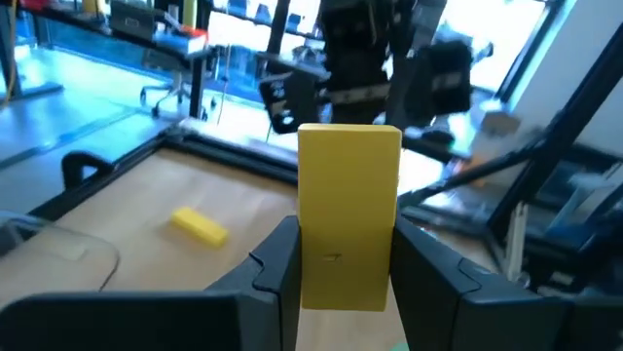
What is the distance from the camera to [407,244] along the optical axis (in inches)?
3.27

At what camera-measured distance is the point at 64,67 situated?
10.389 feet

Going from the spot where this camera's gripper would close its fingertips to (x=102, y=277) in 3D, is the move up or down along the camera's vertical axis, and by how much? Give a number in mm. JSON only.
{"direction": "down", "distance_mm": 101}

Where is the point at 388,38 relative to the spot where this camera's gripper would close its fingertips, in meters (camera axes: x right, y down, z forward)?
(0.057, -0.146, 0.174)

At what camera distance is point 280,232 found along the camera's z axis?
0.09 metres

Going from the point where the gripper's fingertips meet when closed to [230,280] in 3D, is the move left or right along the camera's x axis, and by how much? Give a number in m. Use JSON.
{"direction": "left", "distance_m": 0.027}

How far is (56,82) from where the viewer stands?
2.84 m

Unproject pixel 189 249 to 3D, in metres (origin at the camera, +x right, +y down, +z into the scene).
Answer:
(-0.182, 0.102, 0.455)

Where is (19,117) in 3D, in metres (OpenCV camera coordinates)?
(-2.085, -0.432, 2.202)

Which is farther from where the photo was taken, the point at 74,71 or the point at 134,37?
the point at 74,71

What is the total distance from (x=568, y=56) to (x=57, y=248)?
3635mm

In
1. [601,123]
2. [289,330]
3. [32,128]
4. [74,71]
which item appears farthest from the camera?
[74,71]

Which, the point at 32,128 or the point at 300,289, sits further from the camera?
the point at 32,128

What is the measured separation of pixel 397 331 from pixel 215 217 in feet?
1.09

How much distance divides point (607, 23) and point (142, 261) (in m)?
3.67

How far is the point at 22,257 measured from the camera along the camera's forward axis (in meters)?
0.37

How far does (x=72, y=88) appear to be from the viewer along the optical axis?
2.82m

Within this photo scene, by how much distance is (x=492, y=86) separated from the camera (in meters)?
3.19

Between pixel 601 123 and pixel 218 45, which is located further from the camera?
pixel 601 123

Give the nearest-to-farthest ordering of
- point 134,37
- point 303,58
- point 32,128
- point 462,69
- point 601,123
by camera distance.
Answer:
1. point 462,69
2. point 303,58
3. point 134,37
4. point 32,128
5. point 601,123

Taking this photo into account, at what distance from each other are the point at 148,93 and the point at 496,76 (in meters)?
3.51

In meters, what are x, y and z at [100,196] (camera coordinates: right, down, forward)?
(-0.342, 0.029, 0.498)

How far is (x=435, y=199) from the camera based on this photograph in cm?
75.3

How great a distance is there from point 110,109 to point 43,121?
50.4 centimetres

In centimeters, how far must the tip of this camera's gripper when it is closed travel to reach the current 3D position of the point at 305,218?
2.1

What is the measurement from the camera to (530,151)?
588 mm

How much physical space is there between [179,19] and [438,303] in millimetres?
2516
